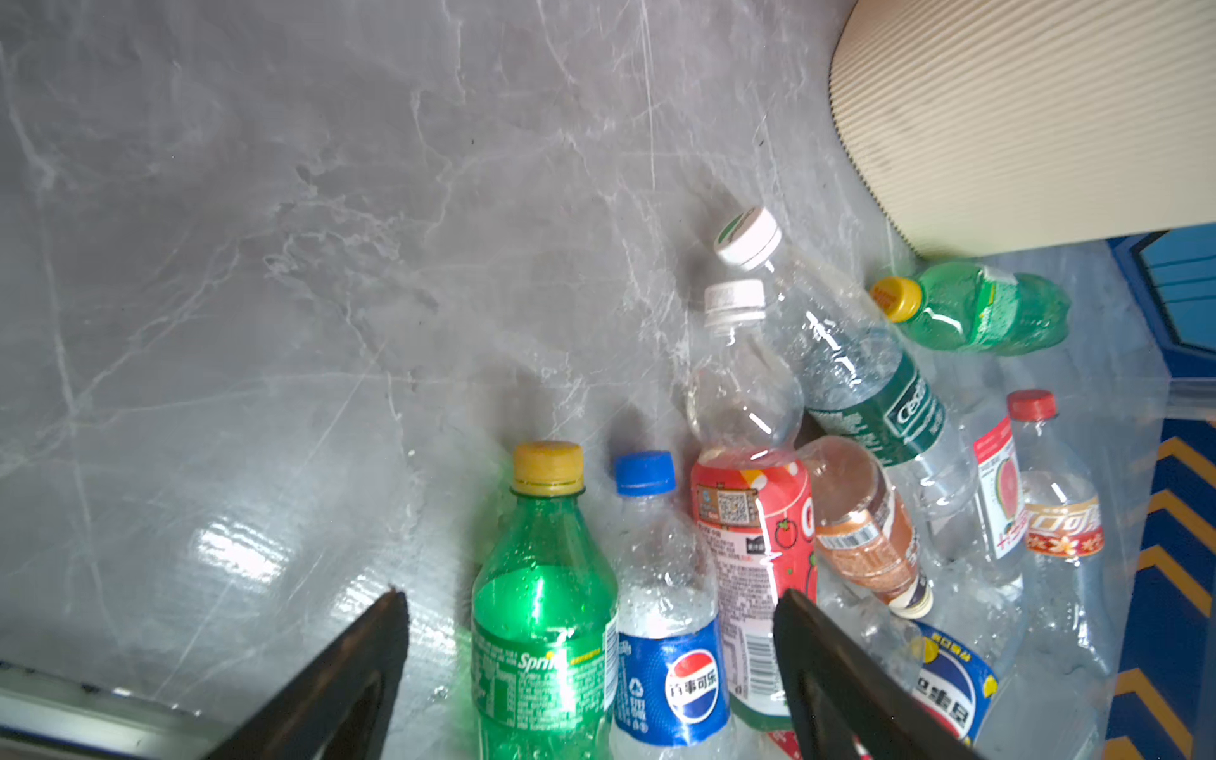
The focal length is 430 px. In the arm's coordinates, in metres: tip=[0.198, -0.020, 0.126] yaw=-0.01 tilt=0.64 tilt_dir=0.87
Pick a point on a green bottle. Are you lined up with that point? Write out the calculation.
Green bottle: pixel (543, 593)
Going straight down, the gripper lands at: (479, 490)
Offset right in the image ≈ 0.013 m
Offset up in the image ≈ -0.026 m
Image right, in the arm's axes = (cos(yaw), sin(yaw)) = (cos(-0.01), sin(-0.01)) = (1.000, -0.010)
Image up, in the arm's axes = (-sin(yaw), cos(yaw)) = (0.010, 1.000)
Move = offset right × image right + offset up × image up = 0.013 × (1.000, -0.010) + (-0.026) × (0.010, 1.000) = (0.013, -0.026) m
Goal = tip + move = (0.198, -0.020) + (0.013, -0.026) = (0.211, -0.046) m
Distance to move = √(0.013² + (-0.026)²) = 0.029 m
Lined up (within 0.02 m)? 0.029 ≥ 0.02, so no
